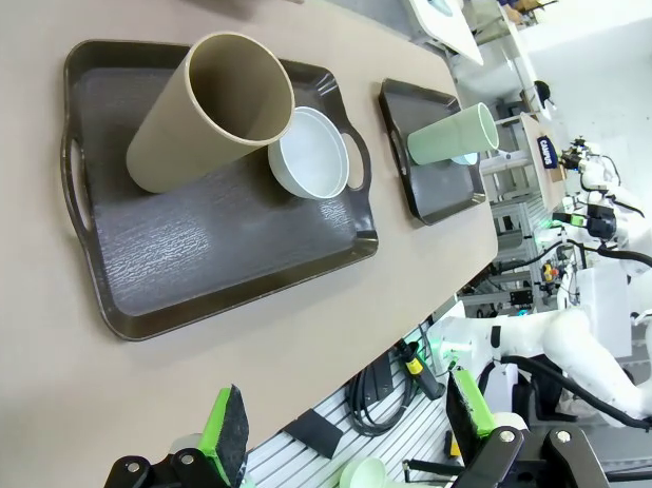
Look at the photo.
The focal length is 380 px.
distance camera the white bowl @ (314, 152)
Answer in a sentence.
The white bowl @ (314, 152) has a depth from the camera of 0.48 m.
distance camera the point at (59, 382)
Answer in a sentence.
The point at (59, 382) has a depth from the camera of 0.24 m.
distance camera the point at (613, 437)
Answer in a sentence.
The point at (613, 437) has a depth from the camera of 2.76 m.
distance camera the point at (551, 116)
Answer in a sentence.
The point at (551, 116) has a depth from the camera of 3.33 m.
